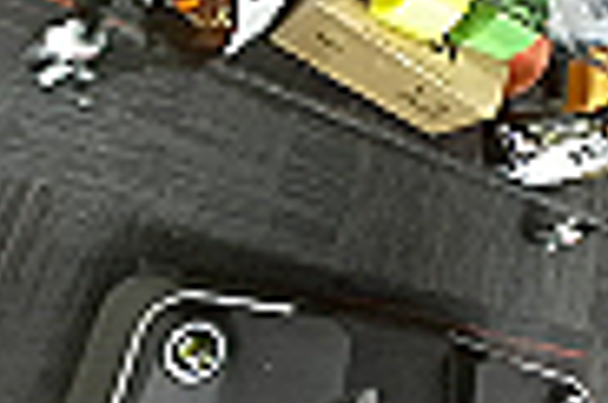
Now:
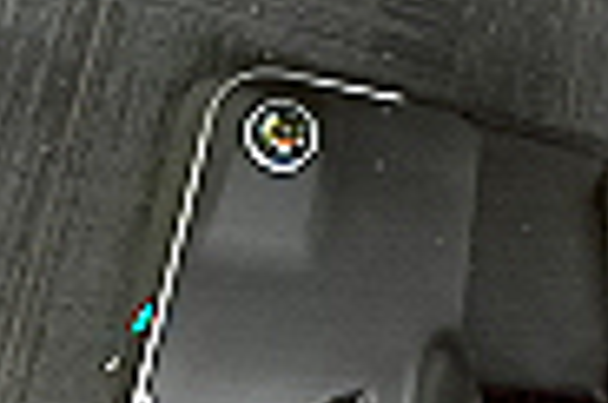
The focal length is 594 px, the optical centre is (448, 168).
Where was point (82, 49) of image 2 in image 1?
[9, 227]
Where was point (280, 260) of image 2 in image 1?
out of view
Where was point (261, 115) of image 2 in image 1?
[180, 339]
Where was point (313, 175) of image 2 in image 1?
[218, 383]
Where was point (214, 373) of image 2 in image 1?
out of view
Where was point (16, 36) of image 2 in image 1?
out of view
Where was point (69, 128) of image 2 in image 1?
out of view
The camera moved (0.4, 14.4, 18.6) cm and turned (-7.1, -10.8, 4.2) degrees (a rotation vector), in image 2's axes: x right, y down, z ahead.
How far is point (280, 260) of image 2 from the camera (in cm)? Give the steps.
Match in image 1: out of view, so can't triangulate
Depth by eye ≈ 44.6 cm
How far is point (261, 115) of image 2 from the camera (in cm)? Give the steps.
Match in image 1: (180, 339)
Lens distortion: small
With the camera's turn undone = (180, 339) rotated by (7.1, 10.8, -4.2) degrees = (320, 267)
Shift in y = 267 − 115 = 152 px
Pixels from centre = 267 − 168 = 99 px
Depth = (focal length × move down − pixels from centre × move ahead) ÷ shift = (594 × 14.4 − 99 × 18.6) ÷ 152 = (8553.6 − 1841.4) ÷ 152 = 6712.2 ÷ 152 = 44.2 cm
